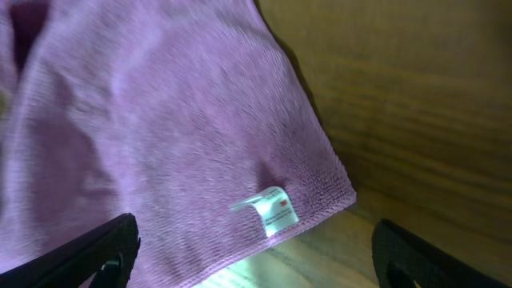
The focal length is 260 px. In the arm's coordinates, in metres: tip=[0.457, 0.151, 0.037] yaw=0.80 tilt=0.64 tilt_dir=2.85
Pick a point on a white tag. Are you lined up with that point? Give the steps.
White tag: at (270, 202)
Going straight down, the gripper lands at: (281, 219)
Offset right in the image ≈ -0.006 m
Offset up in the image ≈ 0.009 m
Image right, in the arm's axes = (cos(yaw), sin(yaw)) = (cos(0.80), sin(0.80)) = (0.697, 0.717)
Image up, in the arm's axes = (-sin(yaw), cos(yaw)) = (-0.717, 0.697)
Move = offset right × image right + offset up × image up = -0.006 × (0.697, 0.717) + 0.009 × (-0.717, 0.697) = (-0.011, 0.002) m
New position = tip + move = (0.457, 0.151) + (-0.011, 0.002) = (0.446, 0.153) m
Distance to move = √((-0.011)² + 0.002²) = 0.011 m
Lined up (within 0.02 m)? 0.011 < 0.02, so yes
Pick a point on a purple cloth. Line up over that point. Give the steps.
Purple cloth: at (162, 124)
Going straight down, the gripper lands at: (281, 219)
Offset right in the image ≈ -0.078 m
Offset up in the image ≈ 0.055 m
Image right, in the arm's axes = (cos(yaw), sin(yaw)) = (cos(0.80), sin(0.80)) = (0.697, 0.717)
Image up, in the arm's axes = (-sin(yaw), cos(yaw)) = (-0.717, 0.697)
Move = offset right × image right + offset up × image up = -0.078 × (0.697, 0.717) + 0.055 × (-0.717, 0.697) = (-0.094, -0.018) m
New position = tip + move = (0.457, 0.151) + (-0.094, -0.018) = (0.363, 0.133) m
Distance to move = √((-0.094)² + (-0.018)²) = 0.096 m
Lined up before moving (within 0.02 m)? 0.096 ≥ 0.02, so no
